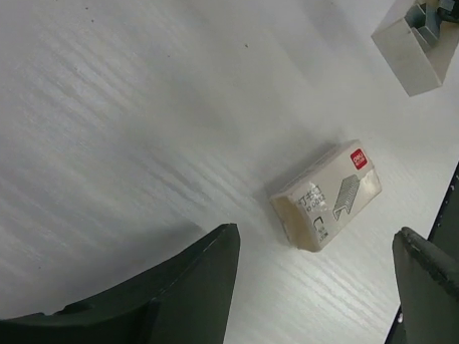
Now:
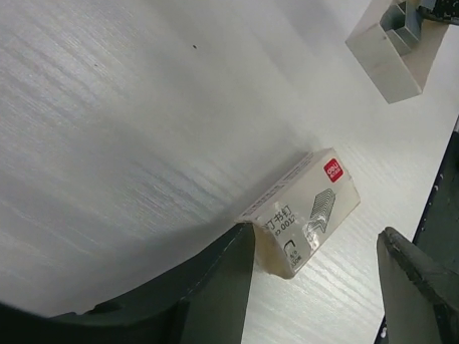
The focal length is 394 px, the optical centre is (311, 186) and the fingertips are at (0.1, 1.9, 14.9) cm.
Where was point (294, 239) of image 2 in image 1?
[322, 217]
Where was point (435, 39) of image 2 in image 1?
[453, 39]
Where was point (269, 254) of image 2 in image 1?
[299, 229]
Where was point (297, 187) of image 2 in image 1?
[327, 170]
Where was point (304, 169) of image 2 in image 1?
[333, 156]
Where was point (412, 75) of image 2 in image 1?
[433, 68]
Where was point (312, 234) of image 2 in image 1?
[338, 213]
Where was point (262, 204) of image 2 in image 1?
[295, 183]
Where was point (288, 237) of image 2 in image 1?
[318, 214]
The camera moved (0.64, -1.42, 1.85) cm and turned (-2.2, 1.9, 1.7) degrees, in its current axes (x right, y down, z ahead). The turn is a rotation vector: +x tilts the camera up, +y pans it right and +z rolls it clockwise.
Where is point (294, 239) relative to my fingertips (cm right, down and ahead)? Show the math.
In image 1: (322, 217)
Lens distortion: small
With the camera's turn undone = (322, 217) rotated by (2.2, -1.9, -1.7) degrees = (310, 202)
Parallax in y = 202 - 239 = -37 px
Pixels from centre = 202 - 186 = 16 px
Depth = (focal length × move down - pixels from centre × move ahead) / parallax = (394 × (-1.42) - 16 × 1.85) / (-37) = (-559.48 - 29.6) / (-37) = -589.08 / (-37) = 15.9 cm
Right of the camera = (x - centre x) × depth / focal length = (294 - 311) × 15.9 / 394 = -0.7 cm
Down from the camera = (y - centre y) × depth / focal length = (239 - 186) × 15.9 / 394 = 2.1 cm
Offset = (right, down, depth) - fingertips = (-0.7, 2.1, 15.9) - (0.1, 1.9, 14.9) = (-0.8, 0.2, 1.0) cm
Between the fingers? yes
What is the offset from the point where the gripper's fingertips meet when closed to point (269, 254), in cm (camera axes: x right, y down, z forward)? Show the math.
In image 1: (299, 229)
Lens distortion: small
With the camera's turn undone = (299, 229) rotated by (2.2, -1.9, -1.7) degrees = (287, 214)
Parallax in y = 214 - 254 = -40 px
Pixels from centre = 214 - 186 = 28 px
Depth = (focal length × move down - pixels from centre × move ahead) / parallax = (394 × (-1.42) - 28 × 1.85) / (-40) = (-559.48 - 51.8) / (-40) = -611.28 / (-40) = 15.3 cm
Right of the camera = (x - centre x) × depth / focal length = (269 - 311) × 15.3 / 394 = -1.6 cm
Down from the camera = (y - centre y) × depth / focal length = (254 - 186) × 15.3 / 394 = 2.6 cm
Offset = (right, down, depth) - fingertips = (-1.6, 2.6, 15.3) - (0.1, 1.9, 14.9) = (-1.7, 0.7, 0.4) cm
Between the fingers? yes
